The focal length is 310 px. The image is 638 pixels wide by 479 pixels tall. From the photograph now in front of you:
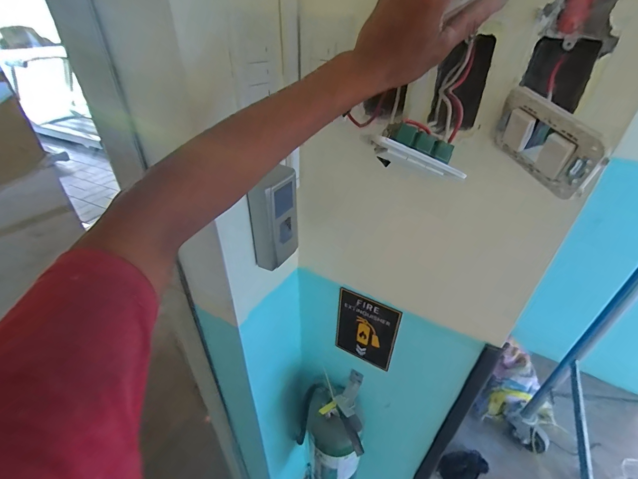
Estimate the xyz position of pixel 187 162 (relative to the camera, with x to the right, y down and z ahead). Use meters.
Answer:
(-0.107, -0.063, 0.253)

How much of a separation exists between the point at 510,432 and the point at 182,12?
1761 millimetres

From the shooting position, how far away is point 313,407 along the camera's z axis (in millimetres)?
742

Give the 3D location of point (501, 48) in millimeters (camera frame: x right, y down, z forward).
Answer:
(181, -189, 309)

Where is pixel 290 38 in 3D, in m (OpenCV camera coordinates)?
(-0.036, -0.257, 0.398)

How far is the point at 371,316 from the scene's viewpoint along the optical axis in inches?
23.65

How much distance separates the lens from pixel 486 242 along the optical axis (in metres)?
0.479

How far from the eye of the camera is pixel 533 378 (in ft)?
4.778

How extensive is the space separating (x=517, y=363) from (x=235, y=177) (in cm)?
177.4

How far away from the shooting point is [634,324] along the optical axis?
55.64 inches

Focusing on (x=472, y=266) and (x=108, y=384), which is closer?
(x=108, y=384)

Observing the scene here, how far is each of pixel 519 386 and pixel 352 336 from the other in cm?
119.8

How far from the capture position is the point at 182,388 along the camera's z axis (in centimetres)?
157.0

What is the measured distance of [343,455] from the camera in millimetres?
698

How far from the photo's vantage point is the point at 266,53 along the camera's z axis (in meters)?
0.367

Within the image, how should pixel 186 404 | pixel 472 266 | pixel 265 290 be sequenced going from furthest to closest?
1. pixel 186 404
2. pixel 265 290
3. pixel 472 266

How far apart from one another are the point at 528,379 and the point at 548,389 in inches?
13.59

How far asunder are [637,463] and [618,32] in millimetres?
1745

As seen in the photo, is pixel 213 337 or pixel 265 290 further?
pixel 213 337

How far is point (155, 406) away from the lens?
1516mm

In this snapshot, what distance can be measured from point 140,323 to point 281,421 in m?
0.778

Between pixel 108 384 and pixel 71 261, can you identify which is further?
pixel 71 261

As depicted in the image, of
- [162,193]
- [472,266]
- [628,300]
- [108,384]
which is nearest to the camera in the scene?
[108,384]
